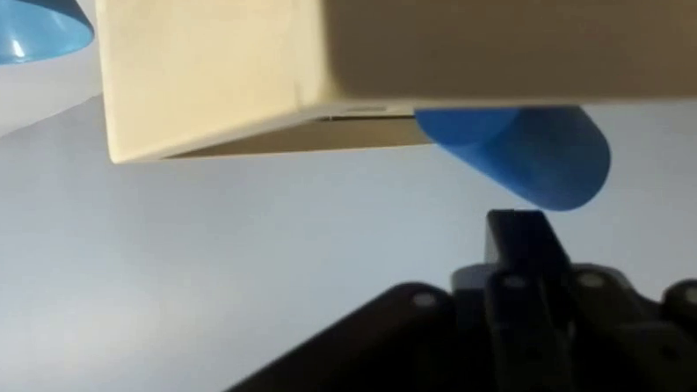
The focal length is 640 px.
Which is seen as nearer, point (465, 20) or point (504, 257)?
point (465, 20)

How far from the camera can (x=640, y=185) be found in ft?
1.150

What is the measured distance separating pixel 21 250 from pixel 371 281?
1.006 m

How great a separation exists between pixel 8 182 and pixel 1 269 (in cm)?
20.2

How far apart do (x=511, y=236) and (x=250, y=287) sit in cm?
56.0

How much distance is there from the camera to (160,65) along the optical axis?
5.60 inches

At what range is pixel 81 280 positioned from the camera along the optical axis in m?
1.069

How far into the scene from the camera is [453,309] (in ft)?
0.392

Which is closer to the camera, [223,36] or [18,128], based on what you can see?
[223,36]

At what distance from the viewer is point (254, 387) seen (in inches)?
3.93

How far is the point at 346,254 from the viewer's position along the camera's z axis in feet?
1.828

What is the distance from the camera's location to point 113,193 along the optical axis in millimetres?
939

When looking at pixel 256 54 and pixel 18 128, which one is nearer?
pixel 256 54

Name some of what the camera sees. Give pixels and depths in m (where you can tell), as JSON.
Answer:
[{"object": "cube", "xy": [577, 26], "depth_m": 0.101}, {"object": "block", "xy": [543, 159]}]

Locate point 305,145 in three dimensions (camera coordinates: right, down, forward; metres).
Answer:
(-0.014, -0.017, 0.222)

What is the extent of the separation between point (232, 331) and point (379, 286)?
25.4 centimetres

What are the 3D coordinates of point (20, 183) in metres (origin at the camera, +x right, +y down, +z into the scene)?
(-0.618, -0.026, 1.286)

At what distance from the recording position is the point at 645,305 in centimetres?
12.2
